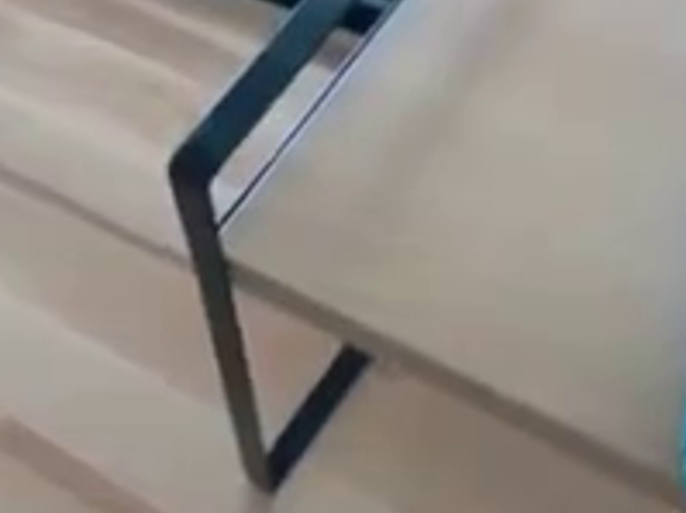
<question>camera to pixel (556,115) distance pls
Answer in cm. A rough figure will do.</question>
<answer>29 cm</answer>
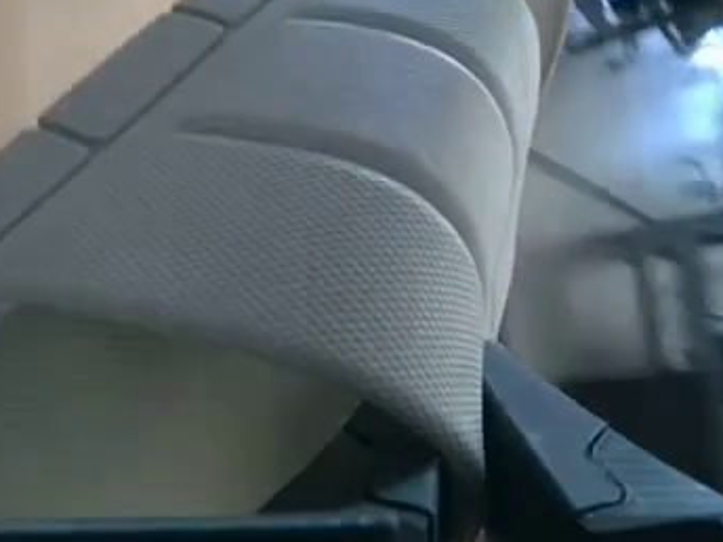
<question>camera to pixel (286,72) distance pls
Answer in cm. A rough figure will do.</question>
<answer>9 cm</answer>
